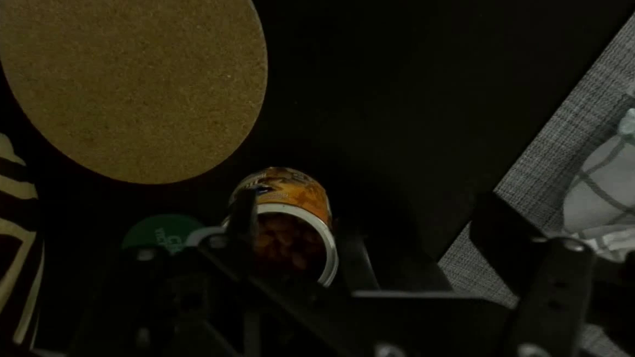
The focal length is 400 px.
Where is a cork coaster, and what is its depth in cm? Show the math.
Position in the image: (130, 41)
Edge pixels: (5, 73), (266, 73)
Apparent size = 266 - 5 = 261 px
Real size ≈ 18.4 cm
Depth = focal length × real size / apparent size = 400 × 18.4 / 261 = 28.2 cm
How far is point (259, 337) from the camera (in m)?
0.100
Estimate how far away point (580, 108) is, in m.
0.287
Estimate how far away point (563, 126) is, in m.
0.292
